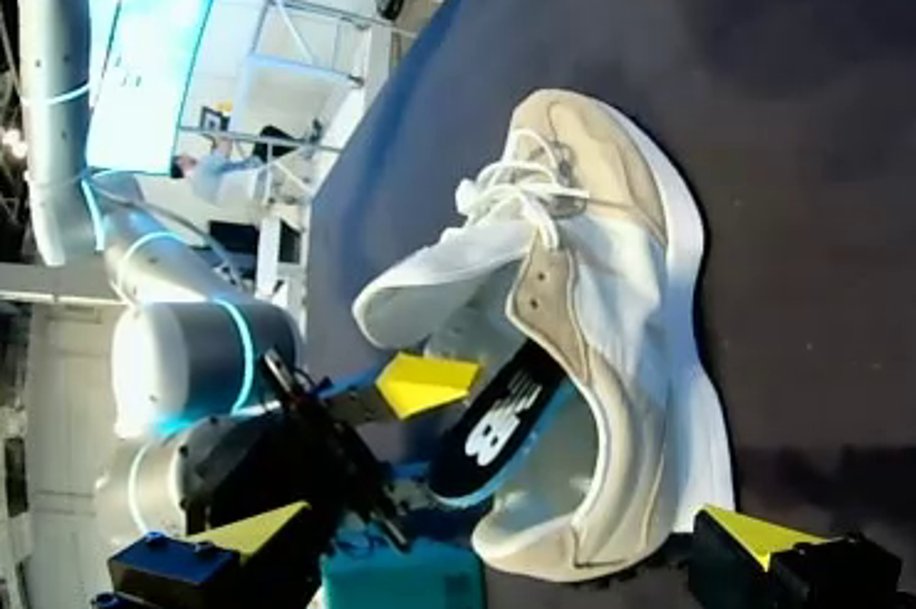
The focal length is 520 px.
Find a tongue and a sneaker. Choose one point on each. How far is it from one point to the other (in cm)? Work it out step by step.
Tongue: pixel (414, 298), depth ≈ 22.1 cm
Sneaker: pixel (573, 256), depth ≈ 23.0 cm
Offset in the image plane ≈ 7.1 cm
Depth offset = 23.0 − 22.1 = 0.9 cm
Total distance = √(offset in the image plane² + depth offset²) = √(7.1² + 0.9²) = 7.2 cm
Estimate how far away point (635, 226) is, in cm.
24.9
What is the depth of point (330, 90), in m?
3.55
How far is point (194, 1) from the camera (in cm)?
155.6
